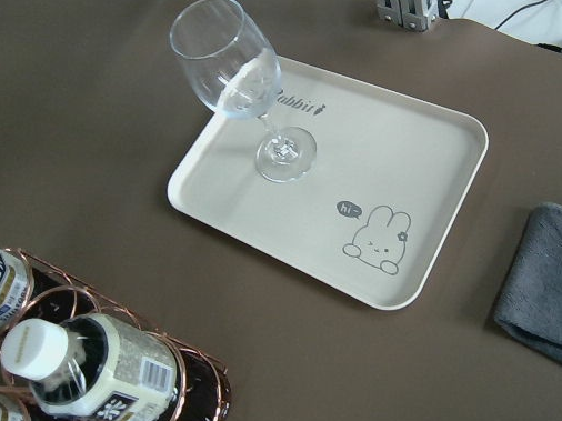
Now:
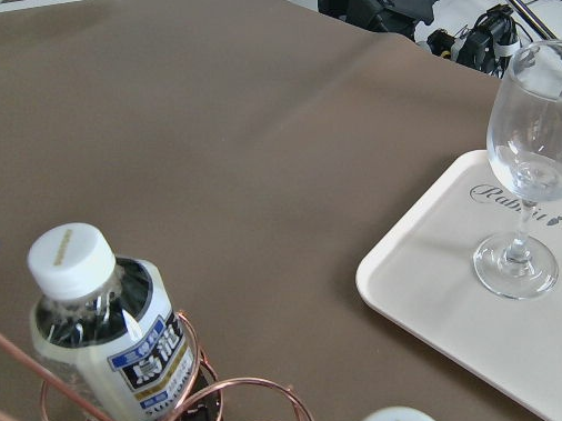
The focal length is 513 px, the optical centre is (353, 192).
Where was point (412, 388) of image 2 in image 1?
[211, 262]
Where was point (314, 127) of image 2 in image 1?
[136, 60]
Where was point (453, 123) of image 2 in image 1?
hidden
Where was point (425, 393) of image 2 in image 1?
[220, 264]
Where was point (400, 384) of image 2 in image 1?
[203, 262]
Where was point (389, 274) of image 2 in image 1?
[195, 182]
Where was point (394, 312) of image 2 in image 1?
[199, 211]
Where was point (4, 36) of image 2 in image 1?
out of view
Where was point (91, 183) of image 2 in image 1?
out of view
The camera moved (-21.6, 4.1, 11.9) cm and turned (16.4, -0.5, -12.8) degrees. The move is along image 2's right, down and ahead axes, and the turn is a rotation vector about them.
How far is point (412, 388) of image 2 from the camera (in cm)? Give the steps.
In image 1: (211, 262)
Lens distortion: small
Corrected for the turn = (211, 262) rotated by (-16.4, 0.5, 12.8) degrees = (175, 384)
Parallax in x = 175 − 412 = -237 px
Pixels from centre = 175 − 353 = -178 px
Depth = (focal length × move right − pixels from centre × move ahead) ÷ parallax = (513 × (-21.6) − (-178) × 11.9) ÷ (-237) = (-11080.8 − (-2118.2)) ÷ (-237) = -8962.6 ÷ (-237) = 37.8 cm
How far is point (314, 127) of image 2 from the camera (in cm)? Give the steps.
In image 1: (136, 60)
Lens distortion: small
Corrected for the turn = (136, 60) rotated by (-16.4, 0.5, 12.8) degrees = (167, 167)
Parallax in x = 167 − 314 = -147 px
Pixels from centre = 167 − 353 = -186 px
Depth = (focal length × move right − pixels from centre × move ahead) ÷ parallax = (513 × (-21.6) − (-186) × 11.9) ÷ (-147) = (-11080.8 − (-2213.4)) ÷ (-147) = -8867.4 ÷ (-147) = 60.3 cm
